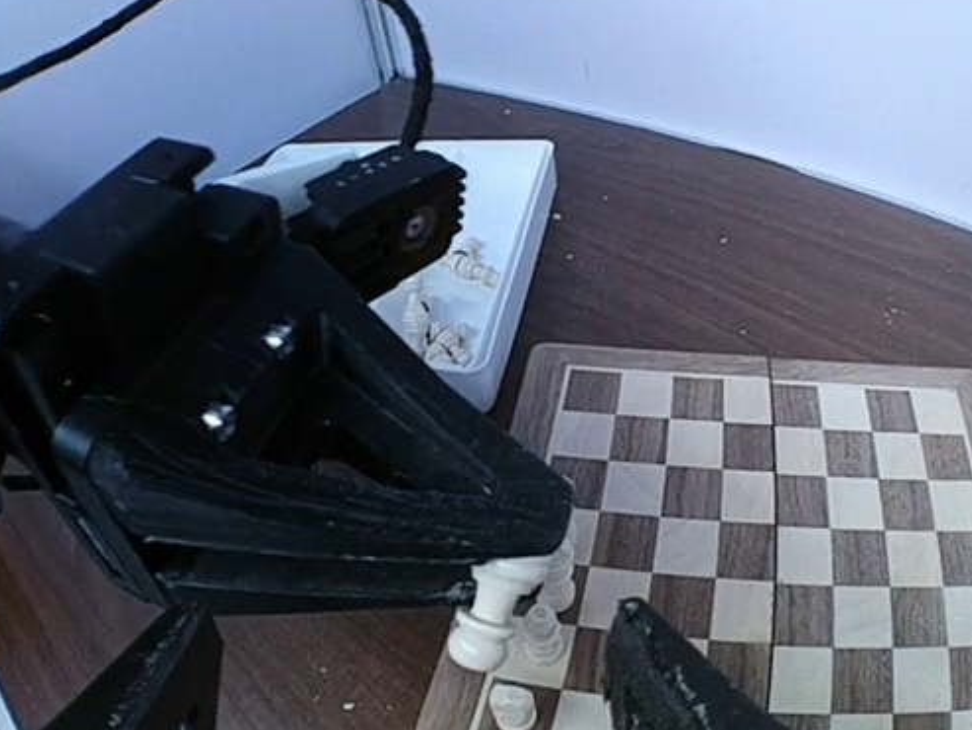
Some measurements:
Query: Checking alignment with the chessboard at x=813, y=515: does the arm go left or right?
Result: right
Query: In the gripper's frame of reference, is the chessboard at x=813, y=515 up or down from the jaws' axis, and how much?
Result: down by 12.2 cm
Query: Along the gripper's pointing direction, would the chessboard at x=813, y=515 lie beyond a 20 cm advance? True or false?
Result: false
